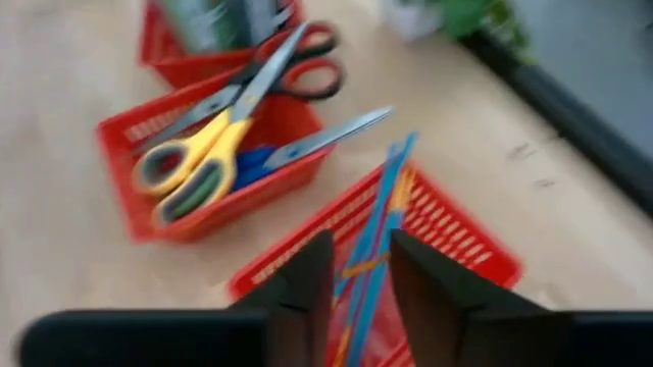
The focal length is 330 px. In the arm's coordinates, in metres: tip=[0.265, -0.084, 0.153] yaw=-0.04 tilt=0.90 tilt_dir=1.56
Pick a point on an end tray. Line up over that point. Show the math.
End tray: pixel (448, 240)
Where the gripper would land: (349, 312)
Gap right in the picture ~ 0.071 m
Gap up in the picture ~ 0.047 m
Picture right, in the arm's axes = (cos(yaw), sin(yaw)) = (cos(-0.04), sin(-0.04)) = (0.999, -0.040)
Picture up, in the arm's axes = (-sin(yaw), cos(yaw)) = (0.040, 0.999)
Move = gap right * picture right + gap up * picture up = 0.071 * (0.999, -0.040) + 0.047 * (0.040, 0.999) = (0.073, 0.044) m
Target = tip + move = (0.265, -0.084) + (0.073, 0.044) = (0.338, -0.040) m
Distance to move = sqrt(0.073**2 + 0.044**2) = 0.085 m
Already lined up (within 0.02 m)? 0.085 >= 0.02, so no
